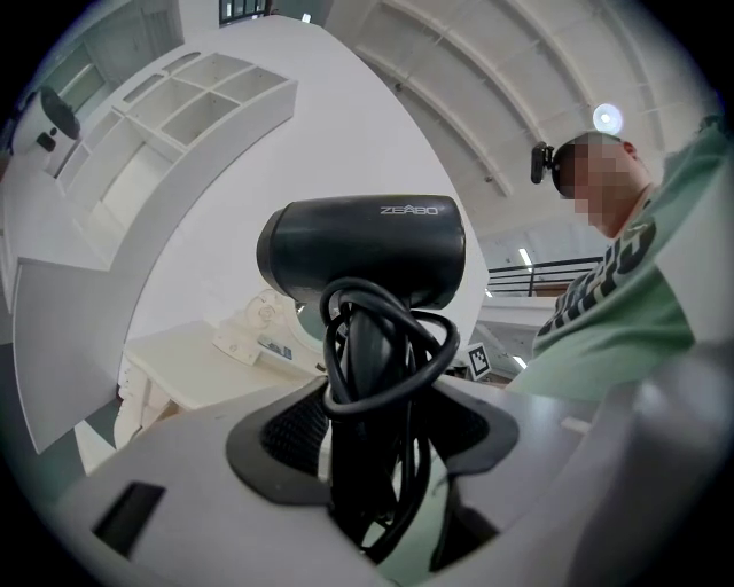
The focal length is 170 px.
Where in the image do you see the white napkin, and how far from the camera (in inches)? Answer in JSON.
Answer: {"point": null, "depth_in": null}
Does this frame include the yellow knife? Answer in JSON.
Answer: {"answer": false}
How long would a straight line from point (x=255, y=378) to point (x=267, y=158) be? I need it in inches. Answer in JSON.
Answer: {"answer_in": 39.4}
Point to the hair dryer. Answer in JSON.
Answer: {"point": [362, 248]}
